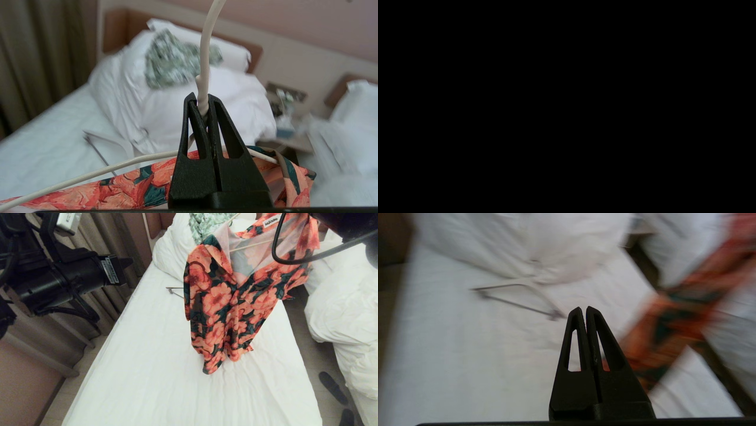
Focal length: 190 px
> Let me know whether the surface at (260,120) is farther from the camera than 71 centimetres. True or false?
True.
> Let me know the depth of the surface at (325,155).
130.8 centimetres.
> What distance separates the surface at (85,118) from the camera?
105.4 centimetres.
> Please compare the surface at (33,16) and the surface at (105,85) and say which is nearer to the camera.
The surface at (105,85).
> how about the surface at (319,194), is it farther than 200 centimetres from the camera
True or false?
False.
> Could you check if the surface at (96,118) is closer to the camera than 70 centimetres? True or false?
False.
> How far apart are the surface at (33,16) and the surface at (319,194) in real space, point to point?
224.7 centimetres.
